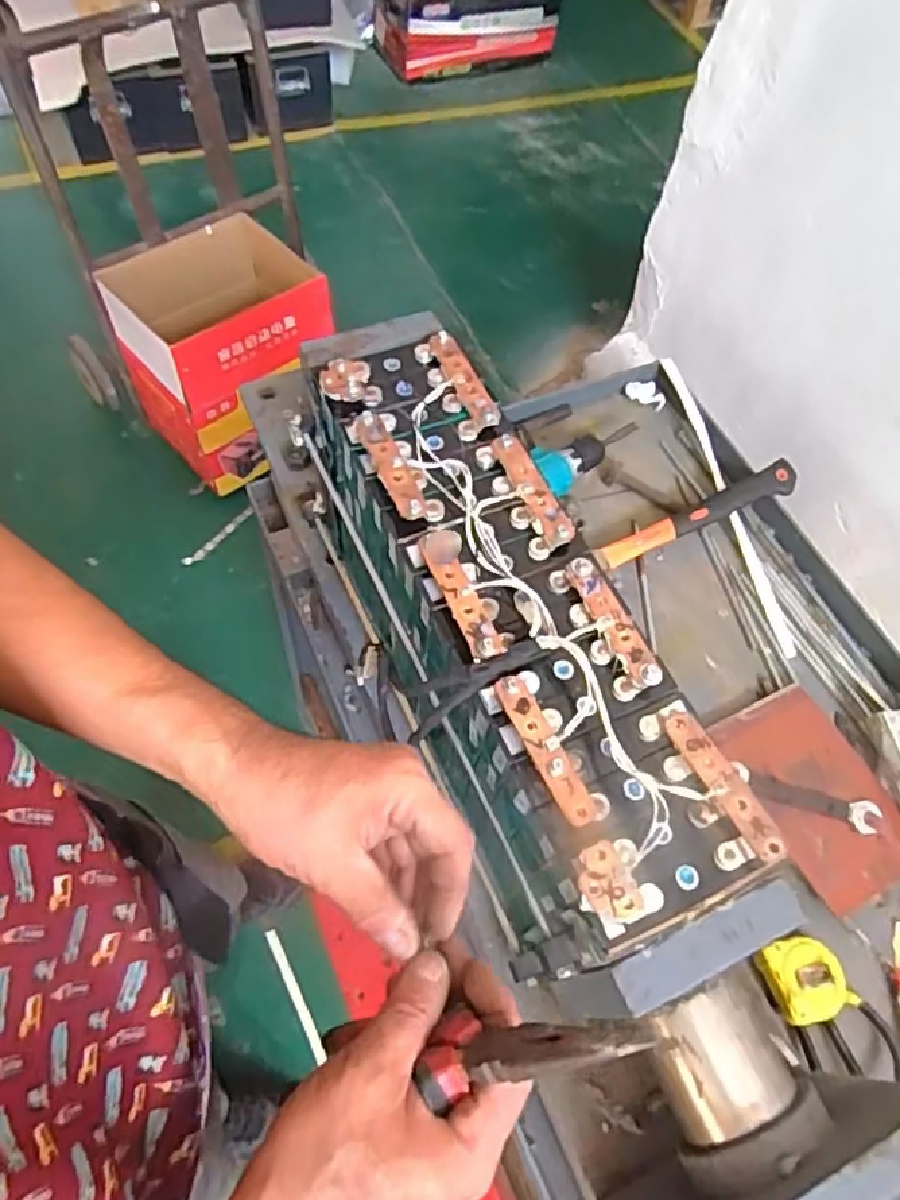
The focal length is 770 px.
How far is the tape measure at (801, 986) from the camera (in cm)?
71.3
